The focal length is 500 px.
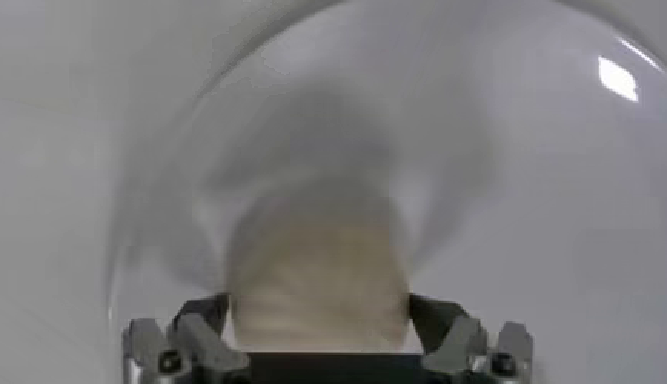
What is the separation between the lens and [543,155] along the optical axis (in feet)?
0.846

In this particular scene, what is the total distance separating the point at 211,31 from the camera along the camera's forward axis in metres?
0.234

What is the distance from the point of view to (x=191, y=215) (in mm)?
224

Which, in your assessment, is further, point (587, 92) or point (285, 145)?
point (587, 92)

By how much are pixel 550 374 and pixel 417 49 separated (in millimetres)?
176

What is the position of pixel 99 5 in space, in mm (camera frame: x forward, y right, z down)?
(225, -109, -87)

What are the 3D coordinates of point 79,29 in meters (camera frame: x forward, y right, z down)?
(0.224, -0.118, -0.075)

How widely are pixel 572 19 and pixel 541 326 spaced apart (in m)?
0.153

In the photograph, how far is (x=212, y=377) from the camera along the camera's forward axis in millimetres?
144

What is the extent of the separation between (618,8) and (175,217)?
248 millimetres

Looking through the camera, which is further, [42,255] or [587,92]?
[587,92]

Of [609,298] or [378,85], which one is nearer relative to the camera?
[378,85]

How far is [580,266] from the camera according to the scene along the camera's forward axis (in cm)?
26.6

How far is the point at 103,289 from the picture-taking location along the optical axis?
229 millimetres

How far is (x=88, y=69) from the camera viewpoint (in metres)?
0.225

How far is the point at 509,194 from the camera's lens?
257 millimetres

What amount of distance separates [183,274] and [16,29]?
13.7cm

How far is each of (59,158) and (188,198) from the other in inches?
2.55

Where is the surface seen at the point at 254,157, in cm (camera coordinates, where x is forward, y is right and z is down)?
(22.7, -3.6, -1.6)

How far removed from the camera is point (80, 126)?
0.225 meters
